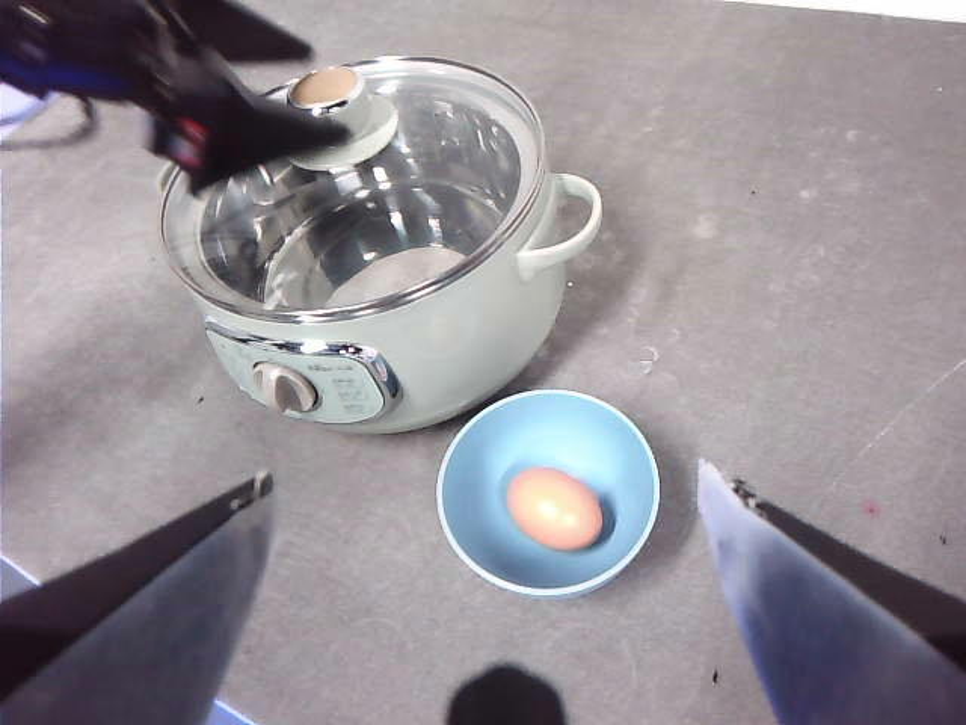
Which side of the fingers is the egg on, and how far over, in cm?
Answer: right 3.4 cm
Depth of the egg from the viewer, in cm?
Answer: about 37.8 cm
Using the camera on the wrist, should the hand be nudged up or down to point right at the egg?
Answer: down
